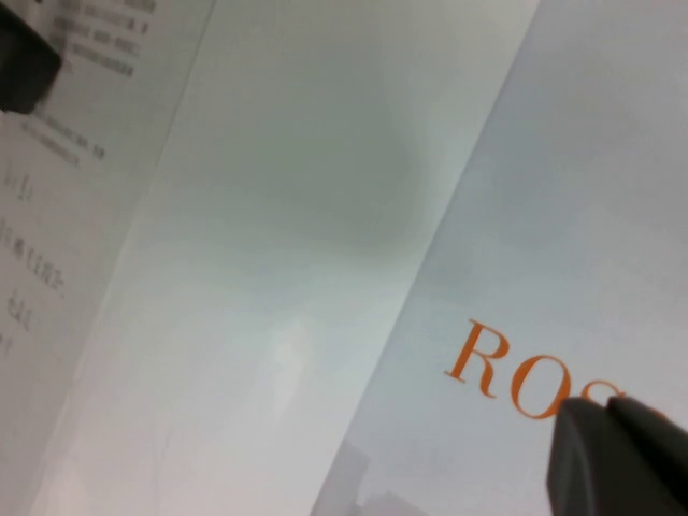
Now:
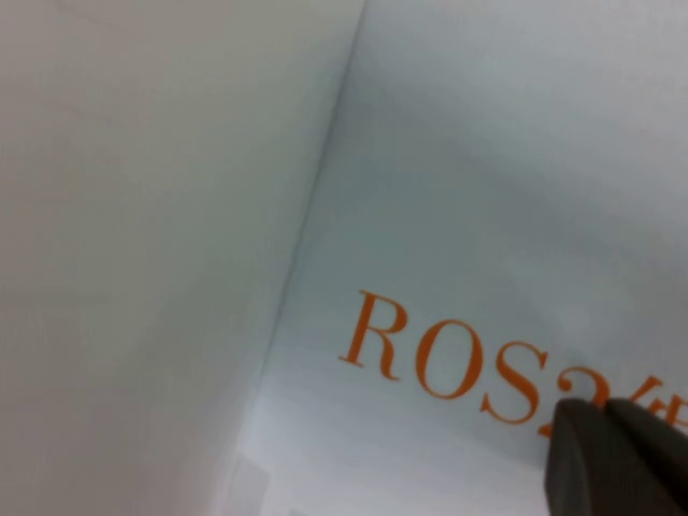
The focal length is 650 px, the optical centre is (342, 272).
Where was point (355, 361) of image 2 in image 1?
[458, 377]
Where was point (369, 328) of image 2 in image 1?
[474, 351]
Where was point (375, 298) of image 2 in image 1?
[482, 327]
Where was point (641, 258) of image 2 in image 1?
out of view
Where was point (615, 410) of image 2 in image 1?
on the gripper
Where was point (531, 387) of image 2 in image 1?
hidden
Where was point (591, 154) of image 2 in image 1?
[673, 240]
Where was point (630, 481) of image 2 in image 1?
on the gripper
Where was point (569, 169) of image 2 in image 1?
[654, 249]
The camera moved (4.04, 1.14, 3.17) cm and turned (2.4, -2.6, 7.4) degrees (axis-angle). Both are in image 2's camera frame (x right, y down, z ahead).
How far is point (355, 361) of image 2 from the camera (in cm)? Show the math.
Same point in image 1: (458, 377)
Lens distortion: small
With the camera's turn undone = (458, 377) rotated by (-2.4, 2.6, -7.4) degrees = (504, 388)
Disparity in x = 504 - 355 = 149 px
Pixels from centre = 504 - 342 = 162 px
Depth = (focal length * move right - pixels from centre * move ahead) / disparity = (650 * 4.04 - 162 * 3.17) / 149 = (2626 - 513.54) / 149 = 2112.46 / 149 = 14.2 cm
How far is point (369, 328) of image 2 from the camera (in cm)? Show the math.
Same point in image 1: (474, 351)
Lens distortion: small
With the camera's turn undone = (474, 351) rotated by (-2.4, 2.6, -7.4) degrees = (517, 360)
Disparity in x = 517 - 369 = 148 px
Pixels from centre = 517 - 342 = 175 px
Depth = (focal length * move right - pixels from centre * move ahead) / disparity = (650 * 4.04 - 175 * 3.17) / 148 = (2626 - 554.75) / 148 = 2071.25 / 148 = 14.0 cm
